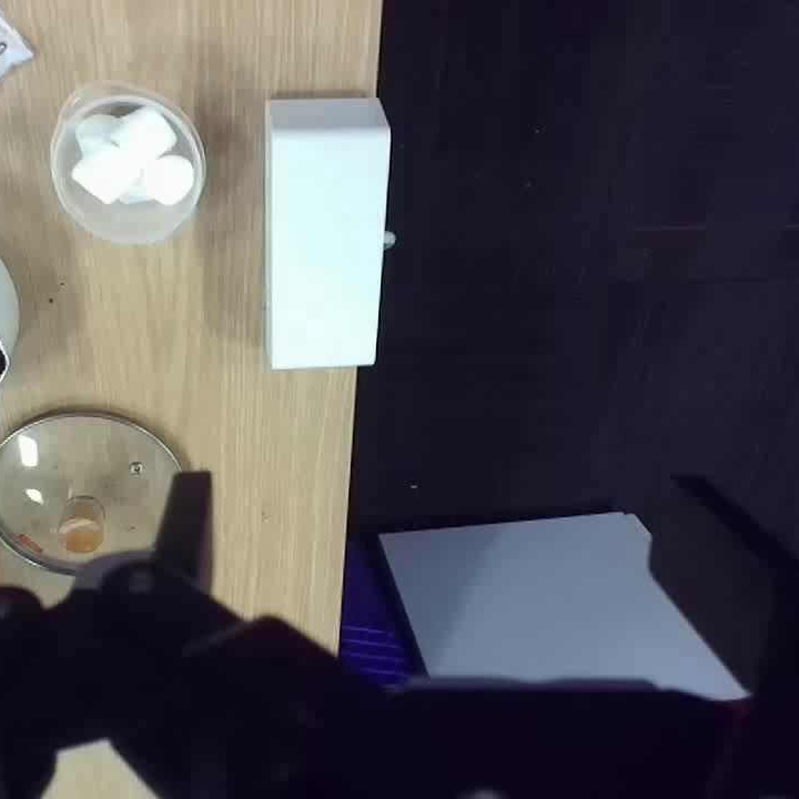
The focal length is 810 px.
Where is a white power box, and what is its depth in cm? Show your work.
Pixel: (330, 134)
Endpoints: (327, 99), (327, 366)
Span in the image = 366 - 99 = 267 px
Real span: about 18.2 cm
Distance from the camera = focal length * real span / span in the image = 810 * 18.2 / 267 = 55.2 cm
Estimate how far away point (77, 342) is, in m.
0.630
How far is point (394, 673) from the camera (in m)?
1.448
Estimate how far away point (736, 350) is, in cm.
170.9
